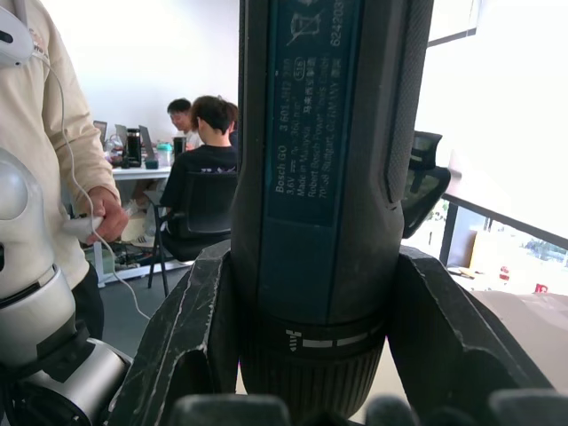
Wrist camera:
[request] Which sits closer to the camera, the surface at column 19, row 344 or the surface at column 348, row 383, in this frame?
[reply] The surface at column 348, row 383 is nearer the lens.
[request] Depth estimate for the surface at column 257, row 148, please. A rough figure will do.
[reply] Roughly 6cm from the viewpoint.
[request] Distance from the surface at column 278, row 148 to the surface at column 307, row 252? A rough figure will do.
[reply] The distance is about 2cm.
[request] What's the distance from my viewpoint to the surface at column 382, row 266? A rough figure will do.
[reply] Roughly 7cm from the viewpoint.
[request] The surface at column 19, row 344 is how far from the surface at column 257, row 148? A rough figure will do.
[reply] Around 28cm, point to point.
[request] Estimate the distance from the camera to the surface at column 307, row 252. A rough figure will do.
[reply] Maybe 7cm.
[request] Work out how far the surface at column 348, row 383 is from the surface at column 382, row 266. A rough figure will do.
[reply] Best guess: 3cm.
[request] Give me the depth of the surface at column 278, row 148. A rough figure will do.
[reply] That's 6cm.
